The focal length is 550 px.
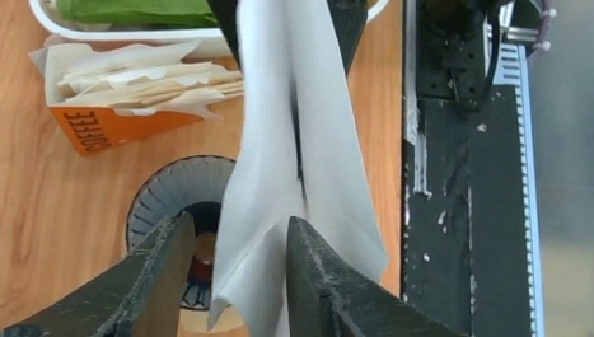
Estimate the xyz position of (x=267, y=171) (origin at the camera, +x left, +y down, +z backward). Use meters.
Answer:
(0.007, 0.001, -0.132)

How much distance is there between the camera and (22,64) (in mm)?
555

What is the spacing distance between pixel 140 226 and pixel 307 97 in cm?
22.7

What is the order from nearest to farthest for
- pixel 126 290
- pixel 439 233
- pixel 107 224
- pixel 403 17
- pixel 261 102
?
pixel 126 290 → pixel 261 102 → pixel 107 224 → pixel 439 233 → pixel 403 17

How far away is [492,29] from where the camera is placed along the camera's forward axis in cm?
60.6

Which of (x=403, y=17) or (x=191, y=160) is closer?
(x=191, y=160)

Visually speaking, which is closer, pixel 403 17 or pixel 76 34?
pixel 76 34

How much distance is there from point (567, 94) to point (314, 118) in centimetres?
55.1

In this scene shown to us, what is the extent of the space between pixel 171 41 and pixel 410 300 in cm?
32.5

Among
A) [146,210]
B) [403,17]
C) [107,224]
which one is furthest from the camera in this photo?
[403,17]

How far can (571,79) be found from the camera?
2.028ft

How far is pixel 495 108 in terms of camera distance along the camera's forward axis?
0.59 meters

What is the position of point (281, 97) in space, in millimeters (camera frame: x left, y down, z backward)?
(4, -17, -135)

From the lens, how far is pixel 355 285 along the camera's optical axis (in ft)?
0.33

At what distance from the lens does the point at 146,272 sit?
0.10 meters

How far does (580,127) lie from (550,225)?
11.5 cm

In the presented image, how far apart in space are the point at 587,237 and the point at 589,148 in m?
0.10

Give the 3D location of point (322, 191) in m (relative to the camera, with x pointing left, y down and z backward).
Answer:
(-0.006, 0.006, -0.145)

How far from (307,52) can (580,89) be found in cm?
56.5

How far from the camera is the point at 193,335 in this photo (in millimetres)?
495

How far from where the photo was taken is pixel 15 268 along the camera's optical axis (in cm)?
49.2

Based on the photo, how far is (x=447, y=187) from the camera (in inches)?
22.18

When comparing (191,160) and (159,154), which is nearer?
(191,160)
